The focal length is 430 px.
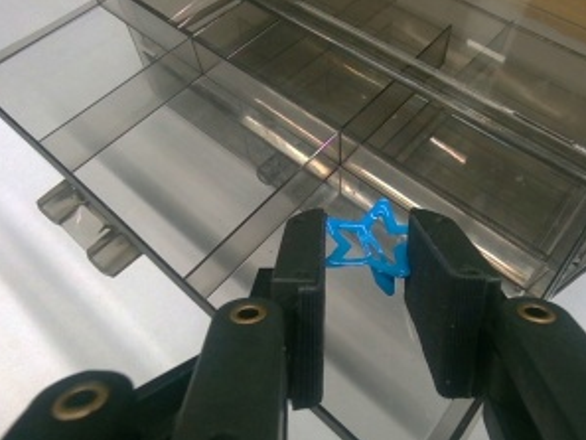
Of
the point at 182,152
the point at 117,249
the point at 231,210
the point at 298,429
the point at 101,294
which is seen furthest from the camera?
the point at 182,152

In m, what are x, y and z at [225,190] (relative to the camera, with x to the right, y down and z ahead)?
(-0.036, -0.016, 0.235)

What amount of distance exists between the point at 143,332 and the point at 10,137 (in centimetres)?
15.5

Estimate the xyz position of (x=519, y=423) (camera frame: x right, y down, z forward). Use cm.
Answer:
(3.3, 2.9, 6.0)

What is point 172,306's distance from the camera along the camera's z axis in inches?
7.94

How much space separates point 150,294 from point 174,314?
0.62 inches

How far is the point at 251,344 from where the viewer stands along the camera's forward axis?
0.061 metres

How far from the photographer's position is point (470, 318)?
0.070m

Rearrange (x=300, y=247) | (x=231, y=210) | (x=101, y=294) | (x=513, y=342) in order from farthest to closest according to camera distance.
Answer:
1. (x=231, y=210)
2. (x=101, y=294)
3. (x=300, y=247)
4. (x=513, y=342)

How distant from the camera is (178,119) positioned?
26.4 cm

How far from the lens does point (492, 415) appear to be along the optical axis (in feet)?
0.228

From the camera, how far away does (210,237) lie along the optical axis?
0.721ft

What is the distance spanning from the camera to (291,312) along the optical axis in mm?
71

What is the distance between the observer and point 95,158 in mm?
250

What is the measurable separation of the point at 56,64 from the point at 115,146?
0.093 m

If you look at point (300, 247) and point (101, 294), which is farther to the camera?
point (101, 294)

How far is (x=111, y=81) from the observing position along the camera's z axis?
0.285m

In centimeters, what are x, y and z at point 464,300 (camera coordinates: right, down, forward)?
(2.9, 1.3, 7.0)

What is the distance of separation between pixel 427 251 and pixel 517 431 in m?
0.034

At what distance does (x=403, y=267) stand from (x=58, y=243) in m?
0.191

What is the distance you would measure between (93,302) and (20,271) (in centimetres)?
4.3

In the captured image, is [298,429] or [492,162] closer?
[298,429]

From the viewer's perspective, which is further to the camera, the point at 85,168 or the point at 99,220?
the point at 85,168
